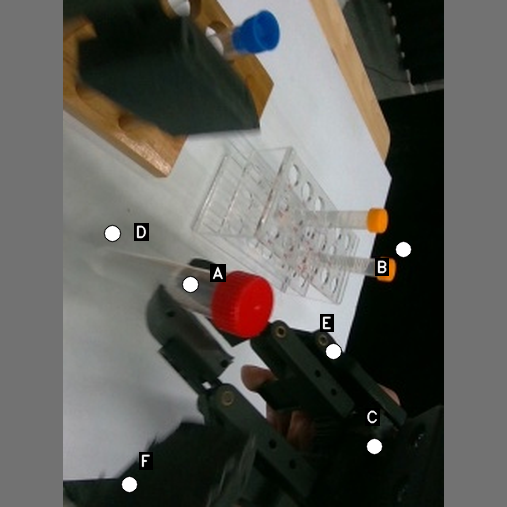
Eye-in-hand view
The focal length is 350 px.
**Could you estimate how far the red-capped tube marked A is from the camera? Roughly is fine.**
125 millimetres

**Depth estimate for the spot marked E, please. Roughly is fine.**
160 millimetres

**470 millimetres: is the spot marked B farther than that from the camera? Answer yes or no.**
yes

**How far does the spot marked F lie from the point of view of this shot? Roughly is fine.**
74 millimetres

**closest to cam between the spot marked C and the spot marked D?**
the spot marked C

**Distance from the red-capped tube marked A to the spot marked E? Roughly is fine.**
77 millimetres

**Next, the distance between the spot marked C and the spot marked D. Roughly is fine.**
198 millimetres

